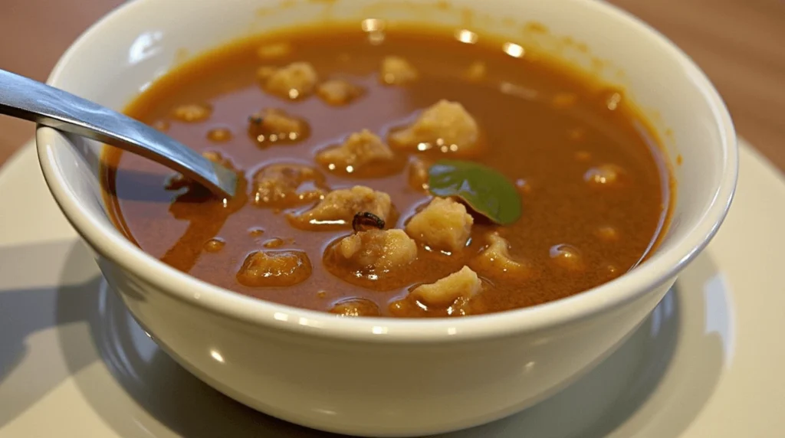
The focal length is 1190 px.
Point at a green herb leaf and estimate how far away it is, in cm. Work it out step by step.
Location: (477, 189)
Endpoints: (430, 167), (520, 209)
Size in pixels = √((520 − 430)² + (209 − 167)²) = 99 px
Real size ≈ 2.5 cm
Distance from the camera = focal length × real size / size in pixels = 1190 × 2.5 / 99 = 30.1 cm
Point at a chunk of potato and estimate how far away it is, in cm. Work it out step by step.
Location: (344, 208)
Endpoints: (290, 221), (389, 197)
Size in pixels = √((389 − 290)² + (221 − 197)²) = 102 px
Real size ≈ 2.4 cm
Distance from the camera = focal length × real size / size in pixels = 1190 × 2.4 / 102 = 28.0 cm
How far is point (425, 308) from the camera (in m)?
0.261
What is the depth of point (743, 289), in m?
0.293
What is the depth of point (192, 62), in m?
0.340
